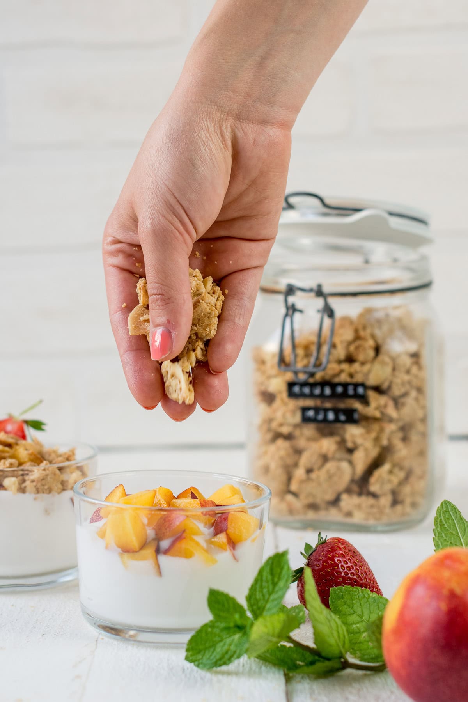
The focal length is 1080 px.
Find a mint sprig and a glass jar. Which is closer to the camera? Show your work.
Mint sprig: pixel (280, 625), depth ≈ 44.8 cm
Glass jar: pixel (347, 368), depth ≈ 67.6 cm
Compare the depths: 44.8 < 67.6
Closer to the camera: mint sprig
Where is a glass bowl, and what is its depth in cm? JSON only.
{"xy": [164, 550], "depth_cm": 48.9}
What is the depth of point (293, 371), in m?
0.681
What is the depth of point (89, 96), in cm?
91.7
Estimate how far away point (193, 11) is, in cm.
89.2
